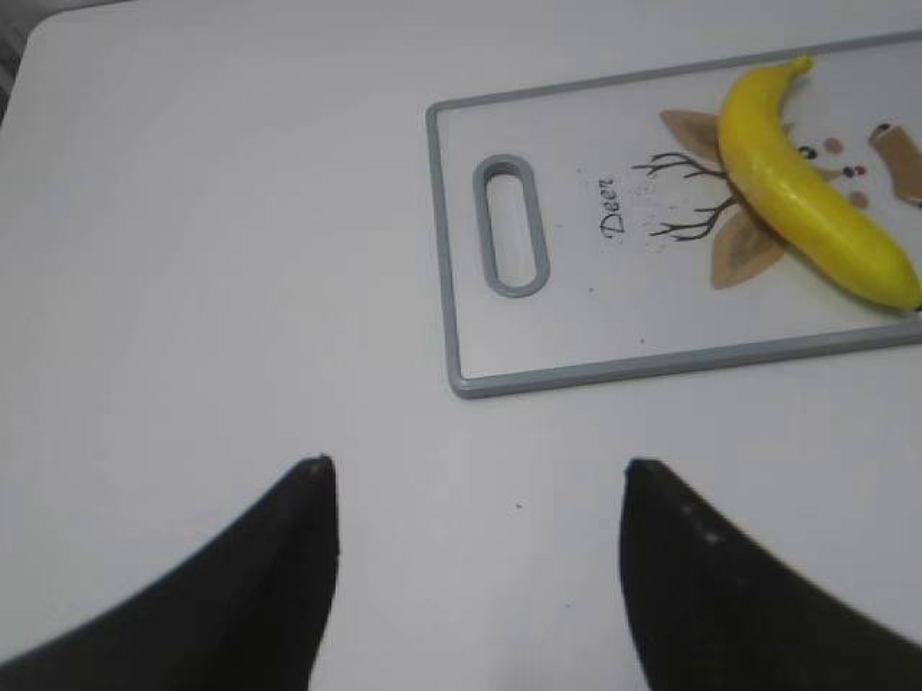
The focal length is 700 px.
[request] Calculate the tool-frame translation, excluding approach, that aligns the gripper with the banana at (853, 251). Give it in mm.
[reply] It's 203 mm right and 24 mm down in the gripper's frame.
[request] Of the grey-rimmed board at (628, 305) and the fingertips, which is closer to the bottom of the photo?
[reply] The fingertips are closer to the bottom edge than the grey-rimmed board at (628, 305).
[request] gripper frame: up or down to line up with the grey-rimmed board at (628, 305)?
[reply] You'd move down.
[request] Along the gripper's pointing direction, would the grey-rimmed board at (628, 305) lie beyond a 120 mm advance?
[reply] yes
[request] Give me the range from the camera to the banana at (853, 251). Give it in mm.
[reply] Estimated at 380 mm.
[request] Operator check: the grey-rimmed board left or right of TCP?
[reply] Looks like right.
